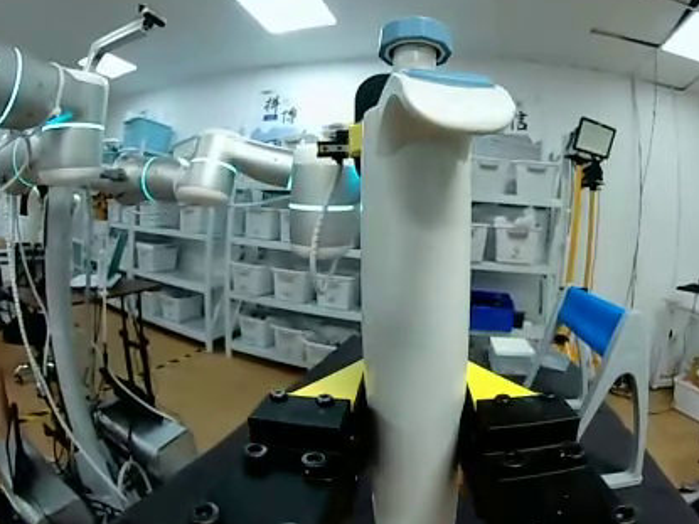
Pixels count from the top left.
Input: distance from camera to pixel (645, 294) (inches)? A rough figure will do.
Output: 83 in
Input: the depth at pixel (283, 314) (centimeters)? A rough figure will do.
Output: 289 cm
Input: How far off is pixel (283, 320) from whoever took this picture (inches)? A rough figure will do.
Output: 109 in
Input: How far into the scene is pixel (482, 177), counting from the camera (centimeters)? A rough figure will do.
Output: 206 cm
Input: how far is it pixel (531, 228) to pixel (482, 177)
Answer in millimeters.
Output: 458 mm
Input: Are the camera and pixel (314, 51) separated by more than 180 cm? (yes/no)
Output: yes
